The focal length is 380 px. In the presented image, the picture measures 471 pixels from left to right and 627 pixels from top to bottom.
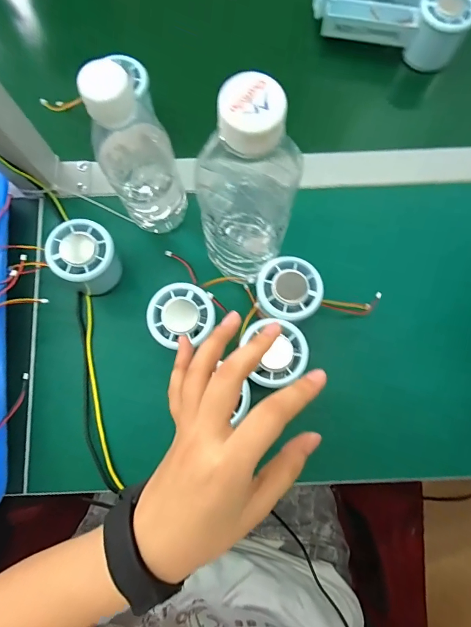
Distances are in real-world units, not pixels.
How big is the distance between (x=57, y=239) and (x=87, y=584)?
27.4 centimetres

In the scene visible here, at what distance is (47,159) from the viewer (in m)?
0.381

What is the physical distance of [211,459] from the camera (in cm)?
21.2

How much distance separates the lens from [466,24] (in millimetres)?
391

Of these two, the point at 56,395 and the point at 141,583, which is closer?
the point at 141,583

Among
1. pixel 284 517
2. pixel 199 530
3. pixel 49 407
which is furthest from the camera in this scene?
pixel 284 517

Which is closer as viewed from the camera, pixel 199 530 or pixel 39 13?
pixel 199 530

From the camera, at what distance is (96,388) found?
37.7 cm

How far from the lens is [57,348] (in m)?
0.401

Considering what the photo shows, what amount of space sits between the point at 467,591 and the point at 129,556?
0.440 metres

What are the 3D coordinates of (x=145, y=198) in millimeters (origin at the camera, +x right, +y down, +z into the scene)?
(-90, -115, 385)

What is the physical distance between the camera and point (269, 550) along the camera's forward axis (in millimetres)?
480

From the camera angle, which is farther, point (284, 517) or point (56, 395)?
point (284, 517)

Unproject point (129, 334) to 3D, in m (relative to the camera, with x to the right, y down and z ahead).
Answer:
(-0.111, 0.022, 0.403)

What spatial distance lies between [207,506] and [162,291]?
0.180m

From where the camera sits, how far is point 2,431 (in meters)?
0.337

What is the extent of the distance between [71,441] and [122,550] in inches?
7.67

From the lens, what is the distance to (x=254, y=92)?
0.581ft

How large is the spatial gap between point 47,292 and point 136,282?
0.091 metres

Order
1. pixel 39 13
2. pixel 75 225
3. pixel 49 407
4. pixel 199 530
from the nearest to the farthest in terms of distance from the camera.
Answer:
pixel 199 530
pixel 75 225
pixel 49 407
pixel 39 13

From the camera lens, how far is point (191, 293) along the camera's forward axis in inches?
13.11

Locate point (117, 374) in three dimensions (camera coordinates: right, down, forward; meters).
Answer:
(-0.120, 0.062, 0.391)

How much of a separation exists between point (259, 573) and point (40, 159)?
486mm
